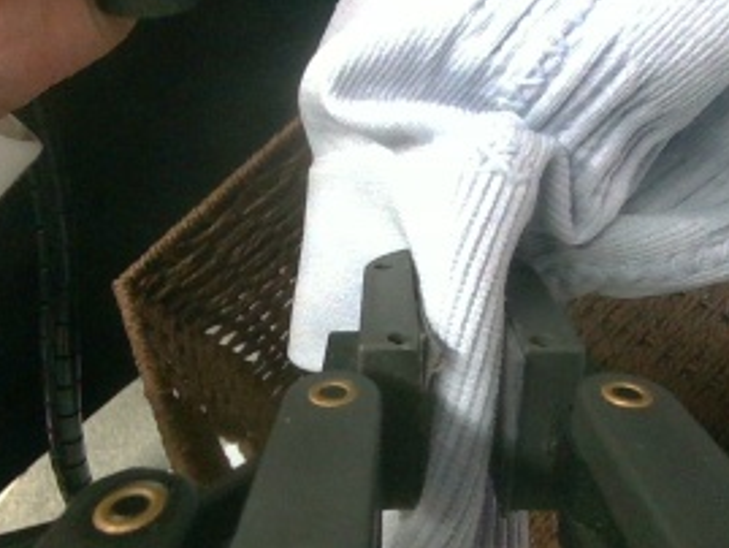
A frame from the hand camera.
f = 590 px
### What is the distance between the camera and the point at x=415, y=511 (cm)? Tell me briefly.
Depth: 8.5 cm.

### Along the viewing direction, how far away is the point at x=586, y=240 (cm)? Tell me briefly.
It's roughly 10.6 cm from the lens.

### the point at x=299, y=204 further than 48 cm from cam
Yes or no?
no

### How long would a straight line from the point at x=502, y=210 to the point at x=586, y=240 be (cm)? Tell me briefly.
Estimated: 2.8 cm.

